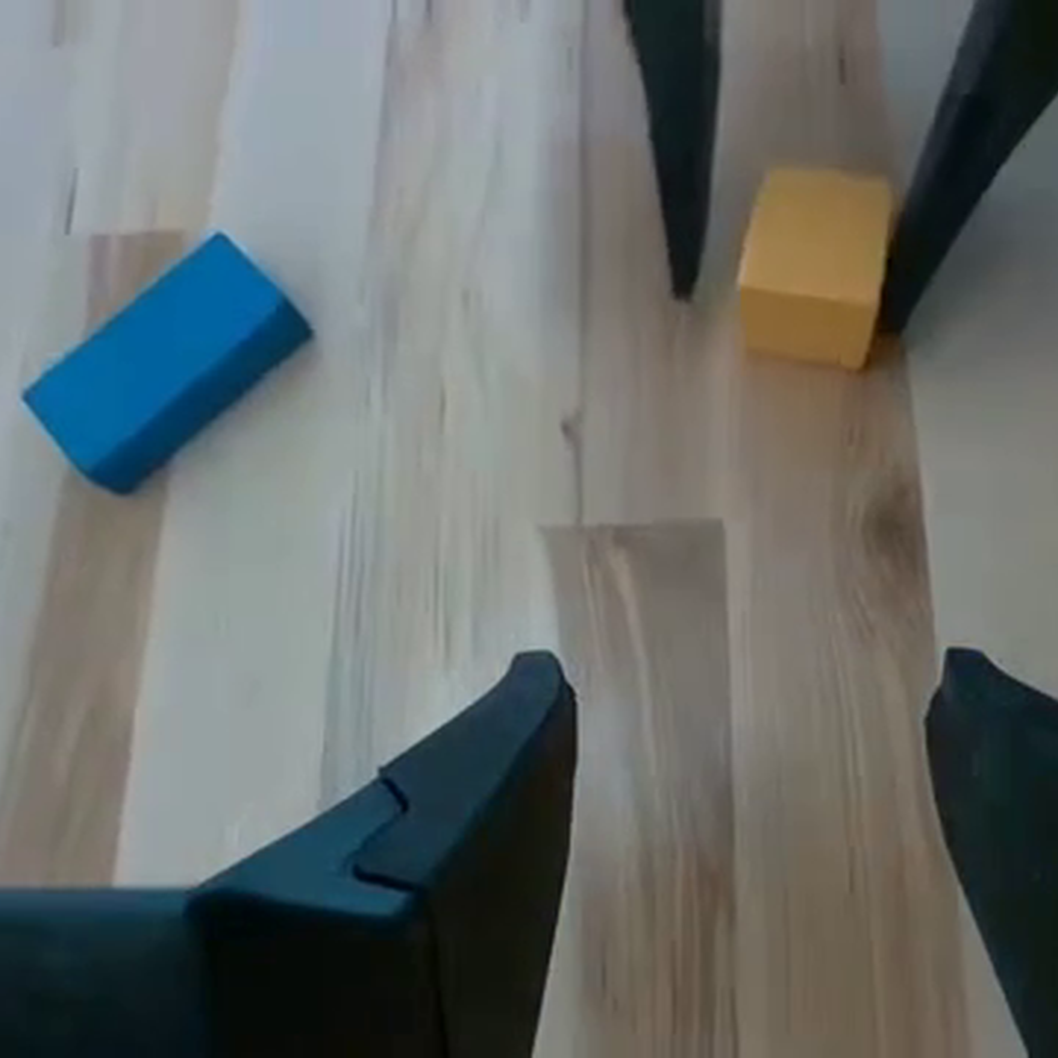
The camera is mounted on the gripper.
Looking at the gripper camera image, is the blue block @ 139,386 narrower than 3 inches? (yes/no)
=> Yes
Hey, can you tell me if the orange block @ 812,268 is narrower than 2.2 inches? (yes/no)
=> Yes
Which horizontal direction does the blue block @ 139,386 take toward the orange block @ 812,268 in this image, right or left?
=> Right
